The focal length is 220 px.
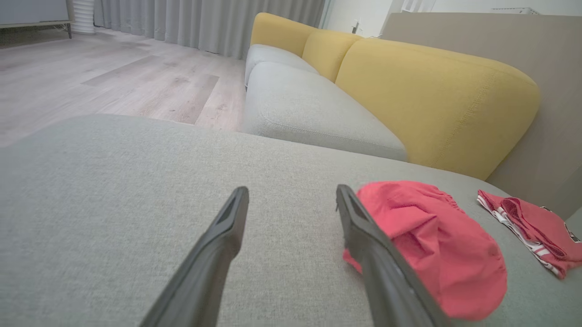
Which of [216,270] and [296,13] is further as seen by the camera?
[296,13]

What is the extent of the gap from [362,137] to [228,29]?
3316mm

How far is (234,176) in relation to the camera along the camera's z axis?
30.5 cm

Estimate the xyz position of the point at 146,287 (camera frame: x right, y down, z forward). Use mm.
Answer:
(-114, 90, 171)

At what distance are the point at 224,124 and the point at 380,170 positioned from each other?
108.0cm

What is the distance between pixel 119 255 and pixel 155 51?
9.823 feet

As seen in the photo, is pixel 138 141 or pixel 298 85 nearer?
pixel 138 141

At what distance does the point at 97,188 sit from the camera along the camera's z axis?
0.769 feet

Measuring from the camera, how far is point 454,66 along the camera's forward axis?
28.59 inches

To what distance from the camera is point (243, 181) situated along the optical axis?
30.0cm

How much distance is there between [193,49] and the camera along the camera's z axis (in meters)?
3.095

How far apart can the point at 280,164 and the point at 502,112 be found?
0.745 metres

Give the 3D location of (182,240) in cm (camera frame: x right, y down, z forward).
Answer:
(-10.3, 6.4, 20.8)

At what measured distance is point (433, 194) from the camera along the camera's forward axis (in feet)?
0.839

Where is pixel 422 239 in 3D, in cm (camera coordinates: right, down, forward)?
(11.6, 5.8, 19.4)

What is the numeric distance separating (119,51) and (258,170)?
8.712 feet

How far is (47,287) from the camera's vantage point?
0.151 m

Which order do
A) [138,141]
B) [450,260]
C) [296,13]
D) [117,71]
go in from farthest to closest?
[296,13]
[117,71]
[138,141]
[450,260]

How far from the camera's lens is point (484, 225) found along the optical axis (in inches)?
14.54

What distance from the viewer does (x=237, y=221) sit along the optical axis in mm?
86

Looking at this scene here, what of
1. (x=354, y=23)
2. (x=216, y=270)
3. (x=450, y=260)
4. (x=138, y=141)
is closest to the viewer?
(x=216, y=270)

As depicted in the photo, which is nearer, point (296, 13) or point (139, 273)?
point (139, 273)

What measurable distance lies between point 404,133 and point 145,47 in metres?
3.010
